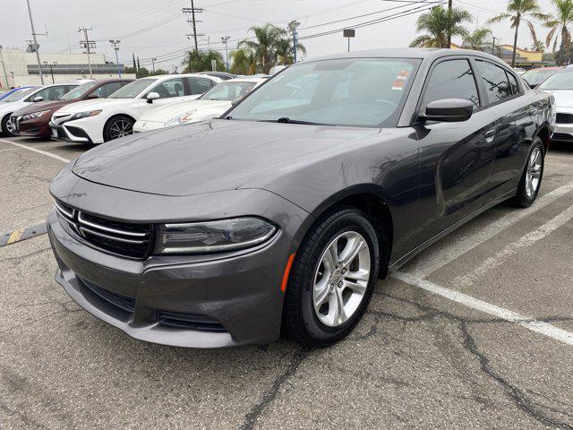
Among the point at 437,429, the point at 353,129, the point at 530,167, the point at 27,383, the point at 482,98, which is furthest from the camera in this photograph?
the point at 530,167

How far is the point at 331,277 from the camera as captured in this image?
2211mm

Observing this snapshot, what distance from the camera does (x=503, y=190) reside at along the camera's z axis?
12.7 feet

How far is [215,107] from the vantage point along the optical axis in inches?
290

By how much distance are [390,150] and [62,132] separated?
333 inches

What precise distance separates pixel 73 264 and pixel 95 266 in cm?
25

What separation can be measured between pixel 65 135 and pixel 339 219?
8.49 meters

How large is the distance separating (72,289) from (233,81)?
6916mm

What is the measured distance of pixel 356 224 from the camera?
2.25 metres

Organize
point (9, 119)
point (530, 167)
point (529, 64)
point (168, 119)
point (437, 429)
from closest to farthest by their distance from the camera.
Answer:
point (437, 429) → point (530, 167) → point (168, 119) → point (9, 119) → point (529, 64)

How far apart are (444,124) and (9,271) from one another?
338 centimetres

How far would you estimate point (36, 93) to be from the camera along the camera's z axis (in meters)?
13.2

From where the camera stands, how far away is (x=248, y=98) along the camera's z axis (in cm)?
365

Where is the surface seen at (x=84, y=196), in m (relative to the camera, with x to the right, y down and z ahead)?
(-0.96, -0.09, 2.07)

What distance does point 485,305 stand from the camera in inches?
106

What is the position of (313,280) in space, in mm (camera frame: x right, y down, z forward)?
(128, 309, 2049)

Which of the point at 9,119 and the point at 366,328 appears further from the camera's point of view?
the point at 9,119

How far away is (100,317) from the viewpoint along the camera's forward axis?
2033 millimetres

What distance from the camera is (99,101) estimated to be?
30.3ft

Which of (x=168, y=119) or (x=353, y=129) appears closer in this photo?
(x=353, y=129)

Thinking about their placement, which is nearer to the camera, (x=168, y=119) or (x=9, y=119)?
(x=168, y=119)

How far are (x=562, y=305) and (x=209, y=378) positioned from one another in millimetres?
2175

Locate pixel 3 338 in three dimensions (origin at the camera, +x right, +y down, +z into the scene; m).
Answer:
(-1.62, 0.70, 2.49)
